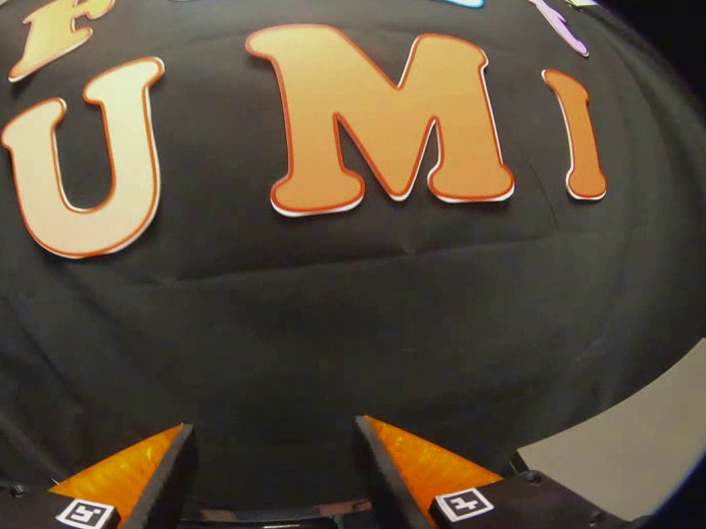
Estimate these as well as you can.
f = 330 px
From where the picture was taken, point column 332, row 269 is about 463 mm away.
Relative to the camera, point column 471, row 199 sits at a depth of 476 mm.
For point column 176, row 376 versus point column 79, row 288, the deeper object is point column 176, row 376.
The 3D distance between point column 380, row 183 and point column 176, row 376 comes to 478 mm.
Point column 380, row 183 sits 441 mm from the camera.
The real-world distance between point column 471, row 199 and point column 382, row 270 is approximately 189 mm.
The distance from the camera to point column 91, row 440 is 465 mm.
Along the camera's viewing axis, point column 382, row 270 is 478 mm out.
